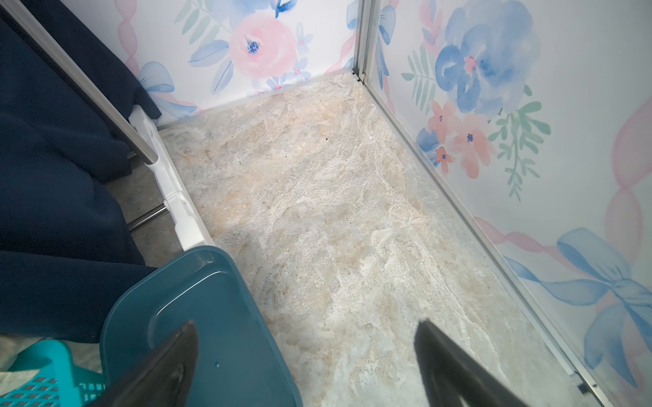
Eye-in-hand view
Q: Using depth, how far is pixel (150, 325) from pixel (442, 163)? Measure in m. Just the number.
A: 0.528
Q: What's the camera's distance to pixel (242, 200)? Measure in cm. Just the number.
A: 41.0
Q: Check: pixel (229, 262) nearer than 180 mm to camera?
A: no
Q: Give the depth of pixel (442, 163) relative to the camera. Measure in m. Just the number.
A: 0.423
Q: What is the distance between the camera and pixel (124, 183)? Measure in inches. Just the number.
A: 17.6
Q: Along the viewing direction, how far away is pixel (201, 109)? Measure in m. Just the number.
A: 0.544
